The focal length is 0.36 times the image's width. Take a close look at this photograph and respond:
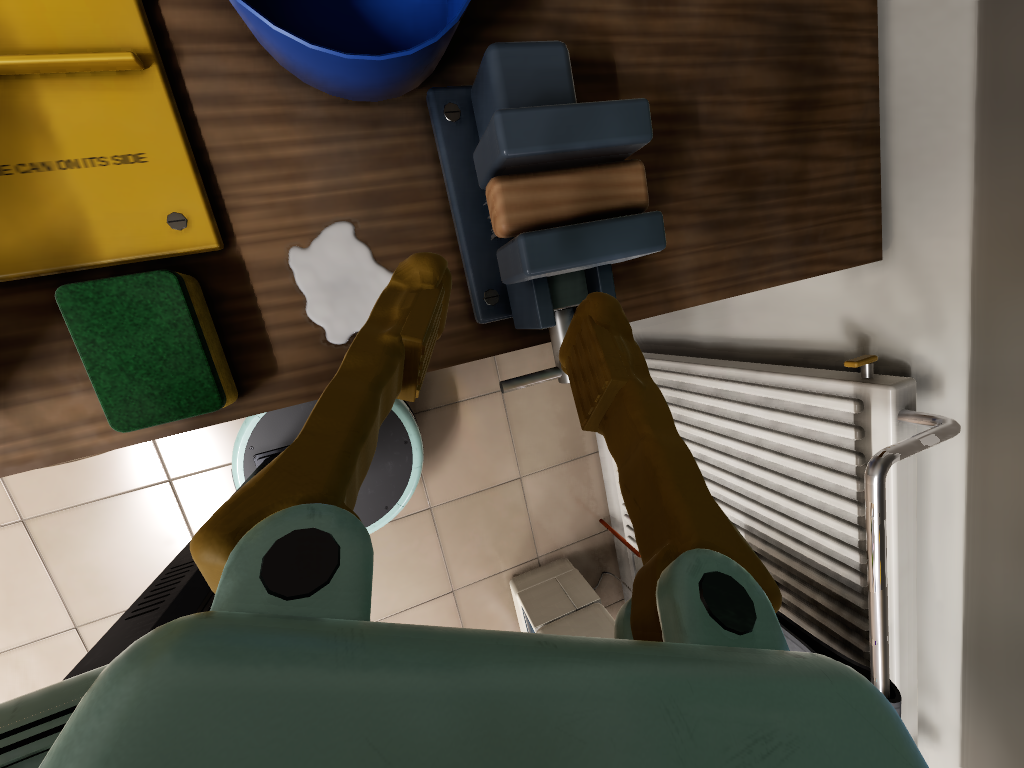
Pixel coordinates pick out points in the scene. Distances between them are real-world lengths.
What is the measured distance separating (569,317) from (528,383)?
61mm

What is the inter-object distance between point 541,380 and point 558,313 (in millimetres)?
54

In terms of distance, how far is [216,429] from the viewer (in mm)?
1047

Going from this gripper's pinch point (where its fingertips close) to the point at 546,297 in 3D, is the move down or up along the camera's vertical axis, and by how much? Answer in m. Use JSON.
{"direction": "up", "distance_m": 0.037}

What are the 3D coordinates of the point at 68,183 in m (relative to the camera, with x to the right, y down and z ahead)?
(-0.276, -0.125, 0.249)

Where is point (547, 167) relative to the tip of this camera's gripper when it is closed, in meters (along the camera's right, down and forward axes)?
(0.023, -0.114, 0.120)

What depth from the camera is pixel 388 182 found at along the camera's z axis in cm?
31.2

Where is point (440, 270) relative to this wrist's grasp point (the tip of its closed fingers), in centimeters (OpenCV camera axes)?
(-2.0, -1.0, -1.9)

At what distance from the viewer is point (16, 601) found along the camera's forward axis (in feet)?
3.176

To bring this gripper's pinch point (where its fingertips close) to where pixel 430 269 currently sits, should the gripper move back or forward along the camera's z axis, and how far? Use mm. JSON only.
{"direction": "back", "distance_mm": 20}

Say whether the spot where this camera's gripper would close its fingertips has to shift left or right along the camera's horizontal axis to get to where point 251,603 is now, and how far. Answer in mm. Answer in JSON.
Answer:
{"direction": "left", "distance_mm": 30}

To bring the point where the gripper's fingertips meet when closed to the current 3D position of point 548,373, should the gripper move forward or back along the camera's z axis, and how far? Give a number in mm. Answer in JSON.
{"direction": "forward", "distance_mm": 186}

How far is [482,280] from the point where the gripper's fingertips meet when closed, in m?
0.205

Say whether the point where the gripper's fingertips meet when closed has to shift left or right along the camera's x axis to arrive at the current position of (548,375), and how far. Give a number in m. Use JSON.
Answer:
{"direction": "right", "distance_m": 0.030}

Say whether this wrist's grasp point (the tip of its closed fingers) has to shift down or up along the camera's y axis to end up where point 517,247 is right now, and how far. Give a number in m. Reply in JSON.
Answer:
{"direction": "up", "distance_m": 0.056}

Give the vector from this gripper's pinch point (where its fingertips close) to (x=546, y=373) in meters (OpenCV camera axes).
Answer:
(0.028, 0.015, 0.186)

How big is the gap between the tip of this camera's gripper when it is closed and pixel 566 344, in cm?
2.2

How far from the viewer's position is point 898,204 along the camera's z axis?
47.4 centimetres

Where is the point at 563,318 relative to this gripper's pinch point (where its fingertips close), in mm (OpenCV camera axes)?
(41, -28, 177)
